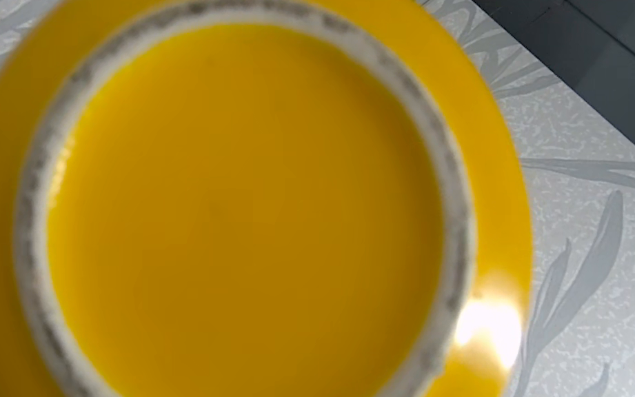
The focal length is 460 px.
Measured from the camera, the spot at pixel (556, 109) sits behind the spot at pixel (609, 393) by 14 centimeters.
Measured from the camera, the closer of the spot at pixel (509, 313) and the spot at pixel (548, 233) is the spot at pixel (509, 313).
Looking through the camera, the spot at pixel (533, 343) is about 83 centimeters away.
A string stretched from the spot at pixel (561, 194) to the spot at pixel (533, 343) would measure 24 centimeters.
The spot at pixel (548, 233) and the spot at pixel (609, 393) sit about 24 centimeters from each other.
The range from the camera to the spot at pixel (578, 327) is 83 centimeters.
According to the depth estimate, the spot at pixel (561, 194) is 90 centimeters from the camera.
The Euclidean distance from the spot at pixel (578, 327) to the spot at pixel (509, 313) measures 87 centimeters.
